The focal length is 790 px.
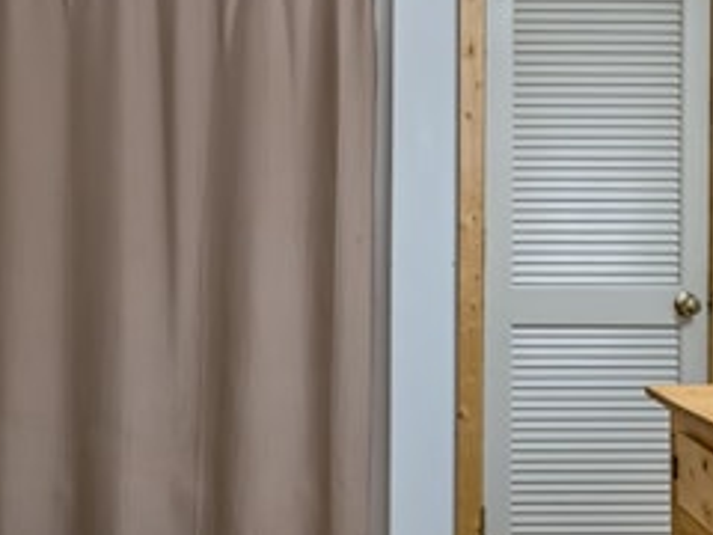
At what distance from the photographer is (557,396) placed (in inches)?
85.8

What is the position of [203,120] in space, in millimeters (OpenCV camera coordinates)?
(-419, -405, 2120)

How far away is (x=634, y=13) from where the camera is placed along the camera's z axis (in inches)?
82.8

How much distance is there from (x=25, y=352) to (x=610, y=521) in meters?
1.63

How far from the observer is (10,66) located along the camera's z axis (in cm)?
205

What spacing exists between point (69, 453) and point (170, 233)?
655 mm

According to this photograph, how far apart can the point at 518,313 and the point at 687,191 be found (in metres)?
0.56

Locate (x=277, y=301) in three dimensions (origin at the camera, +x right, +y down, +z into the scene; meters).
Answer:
(-0.22, 0.09, 2.14)

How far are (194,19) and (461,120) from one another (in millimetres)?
769

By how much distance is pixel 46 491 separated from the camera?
2156mm

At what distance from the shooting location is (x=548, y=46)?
2106 mm

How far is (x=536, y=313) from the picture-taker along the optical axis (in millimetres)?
2157

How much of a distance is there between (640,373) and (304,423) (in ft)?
2.99

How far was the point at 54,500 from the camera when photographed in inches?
85.4

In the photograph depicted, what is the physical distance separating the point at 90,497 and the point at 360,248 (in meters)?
1.00

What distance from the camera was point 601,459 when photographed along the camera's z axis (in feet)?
7.21

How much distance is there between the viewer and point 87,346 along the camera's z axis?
215 cm

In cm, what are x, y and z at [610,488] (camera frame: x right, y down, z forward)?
(68, 59, 220)
